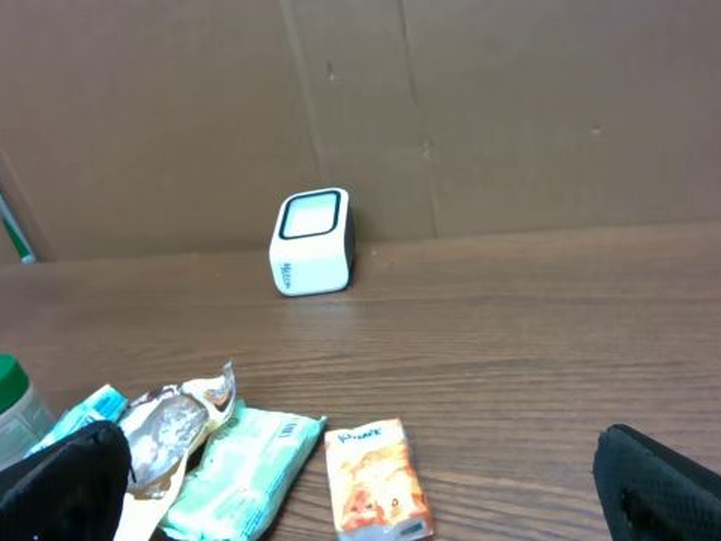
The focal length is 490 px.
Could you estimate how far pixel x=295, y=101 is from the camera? approx. 24.5 inches
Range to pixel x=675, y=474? approx. 2.8 inches
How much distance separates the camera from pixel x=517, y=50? approx. 20.1 inches
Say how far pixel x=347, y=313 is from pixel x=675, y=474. approx. 17.5 inches
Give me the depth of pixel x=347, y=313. approx. 20.1 inches
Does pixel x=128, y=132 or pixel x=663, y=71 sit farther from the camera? pixel x=128, y=132
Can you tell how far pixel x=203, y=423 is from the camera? approx. 13.5 inches
